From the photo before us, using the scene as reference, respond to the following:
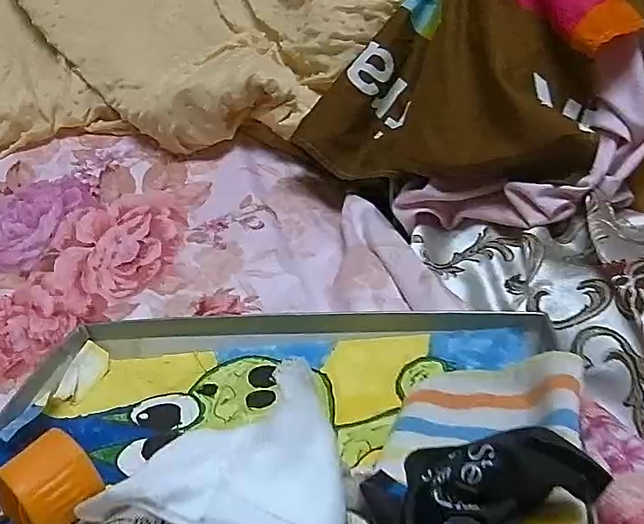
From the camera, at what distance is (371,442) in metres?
0.373

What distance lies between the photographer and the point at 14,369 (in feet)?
1.649

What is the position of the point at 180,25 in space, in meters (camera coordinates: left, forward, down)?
(0.184, 0.842, -0.330)

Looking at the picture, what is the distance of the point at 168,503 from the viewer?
252 mm

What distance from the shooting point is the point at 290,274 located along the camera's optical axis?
579 mm

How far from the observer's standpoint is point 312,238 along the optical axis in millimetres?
634

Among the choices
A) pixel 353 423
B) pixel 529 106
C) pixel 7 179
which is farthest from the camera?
pixel 7 179

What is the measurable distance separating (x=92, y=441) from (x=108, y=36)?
59.0 centimetres

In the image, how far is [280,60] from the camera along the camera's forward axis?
78.2 cm

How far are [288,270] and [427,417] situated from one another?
10.09 inches

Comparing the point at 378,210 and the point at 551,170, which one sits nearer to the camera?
the point at 551,170

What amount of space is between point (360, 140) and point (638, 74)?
29.4 cm

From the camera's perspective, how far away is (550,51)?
1.725 feet

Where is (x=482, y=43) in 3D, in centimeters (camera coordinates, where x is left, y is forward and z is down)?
(-14.6, 54.7, -19.7)

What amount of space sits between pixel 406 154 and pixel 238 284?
7.63 inches

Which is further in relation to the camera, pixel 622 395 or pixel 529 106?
pixel 529 106

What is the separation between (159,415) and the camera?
1.388ft

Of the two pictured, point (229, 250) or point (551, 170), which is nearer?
point (551, 170)

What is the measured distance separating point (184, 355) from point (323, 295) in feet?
0.458

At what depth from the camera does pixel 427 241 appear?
592 millimetres

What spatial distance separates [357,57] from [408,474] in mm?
517

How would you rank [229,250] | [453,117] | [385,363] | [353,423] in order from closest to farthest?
[353,423] < [385,363] < [453,117] < [229,250]

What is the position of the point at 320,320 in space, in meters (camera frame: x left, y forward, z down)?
(0.001, 0.459, 0.041)
